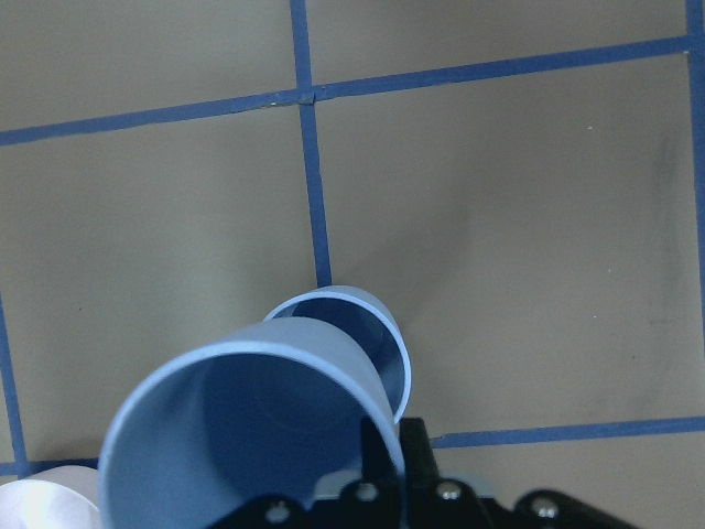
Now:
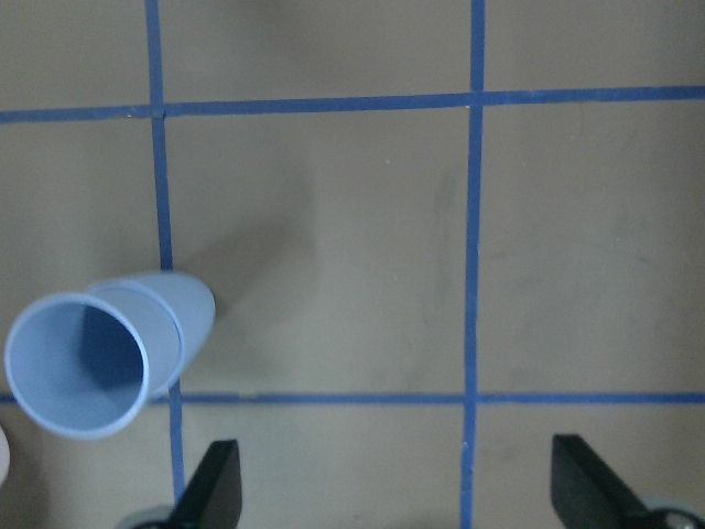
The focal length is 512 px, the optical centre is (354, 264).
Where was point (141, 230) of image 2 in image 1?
[290, 241]
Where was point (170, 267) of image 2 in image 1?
[328, 282]
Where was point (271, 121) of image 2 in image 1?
[444, 95]
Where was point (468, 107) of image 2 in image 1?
[687, 52]
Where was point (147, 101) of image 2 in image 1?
[292, 85]
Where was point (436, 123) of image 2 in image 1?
[650, 78]
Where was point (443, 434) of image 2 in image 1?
[687, 471]
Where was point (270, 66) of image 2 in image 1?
[440, 31]
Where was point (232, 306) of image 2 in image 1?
[406, 326]
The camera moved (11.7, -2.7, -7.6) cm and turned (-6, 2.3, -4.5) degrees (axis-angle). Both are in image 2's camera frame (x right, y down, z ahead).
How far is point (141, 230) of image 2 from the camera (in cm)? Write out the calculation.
Match in image 1: (290, 241)
Lens distortion: small
Without the rotation = (290, 241) rotated by (6, -2.3, 4.5) degrees = (272, 181)
Disparity in x = 272 − 141 = 131 px
Pixels from centre = 272 − 354 = -82 px
Depth = (focal length × move right − pixels from centre × move ahead) / disparity = (512 × 11.7 − (-82) × (-7.6)) / 131 = (5990.4 − 623.2) / 131 = 5367.2 / 131 = 41.0 cm
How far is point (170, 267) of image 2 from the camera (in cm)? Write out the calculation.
Match in image 1: (328, 282)
Lens distortion: small
Without the rotation = (328, 282) rotated by (6, -2.3, 4.5) degrees = (308, 225)
Disparity in x = 308 − 170 = 138 px
Pixels from centre = 308 − 354 = -46 px
Depth = (focal length × move right − pixels from centre × move ahead) / disparity = (512 × 11.7 − (-46) × (-7.6)) / 138 = (5990.4 − 349.6) / 138 = 5640.8 / 138 = 40.9 cm
